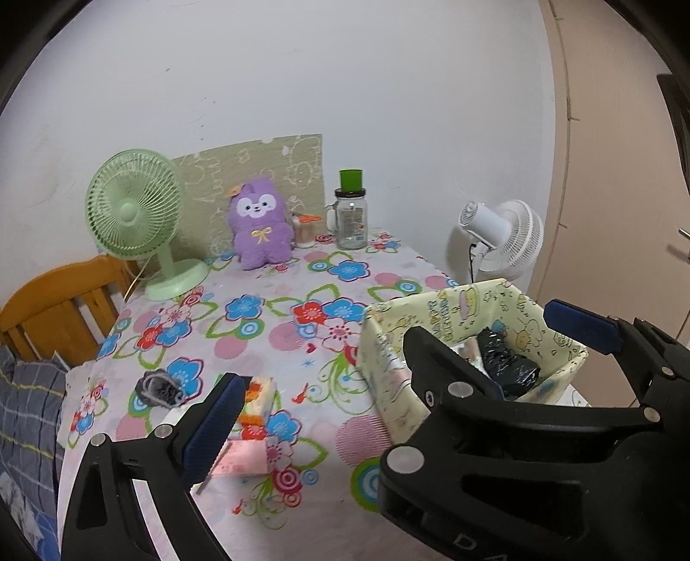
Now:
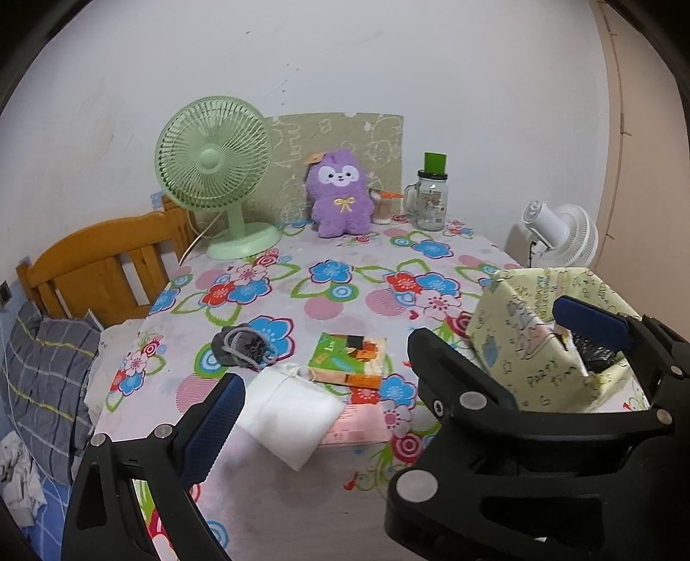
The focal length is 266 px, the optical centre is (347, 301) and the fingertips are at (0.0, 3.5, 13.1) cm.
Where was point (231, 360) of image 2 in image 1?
[151, 402]
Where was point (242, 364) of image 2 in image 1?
[160, 404]
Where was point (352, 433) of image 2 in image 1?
[236, 466]
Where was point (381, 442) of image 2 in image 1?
[263, 474]
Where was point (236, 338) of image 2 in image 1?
[151, 383]
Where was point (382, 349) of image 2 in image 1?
[266, 388]
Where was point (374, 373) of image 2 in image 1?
[254, 412]
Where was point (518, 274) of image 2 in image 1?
[398, 304]
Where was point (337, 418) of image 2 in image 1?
[225, 453]
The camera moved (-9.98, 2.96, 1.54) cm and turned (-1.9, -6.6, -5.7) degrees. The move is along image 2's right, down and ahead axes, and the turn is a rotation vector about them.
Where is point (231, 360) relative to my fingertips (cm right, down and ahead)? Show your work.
Same point in image 1: (151, 402)
Lens distortion: too large to triangulate
Estimated depth ≈ 26.1 cm
Right of the camera ≈ -12.5 cm
Down from the camera ≈ 6.4 cm
Offset = (right, down, depth) - fingertips = (-12.5, 6.4, 26.1) - (0.0, 3.5, 13.1) = (-12.5, 2.9, 13.0) cm
Is that point where the fingertips would close? no
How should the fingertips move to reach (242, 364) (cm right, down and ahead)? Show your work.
Same point in image 1: (160, 404)
Lens distortion: too large to triangulate
Estimated depth ≈ 26.3 cm
Right of the camera ≈ -11.3 cm
Down from the camera ≈ 6.7 cm
Offset = (right, down, depth) - fingertips = (-11.3, 6.7, 26.3) - (0.0, 3.5, 13.1) = (-11.3, 3.2, 13.2) cm
Is that point where the fingertips would close? no
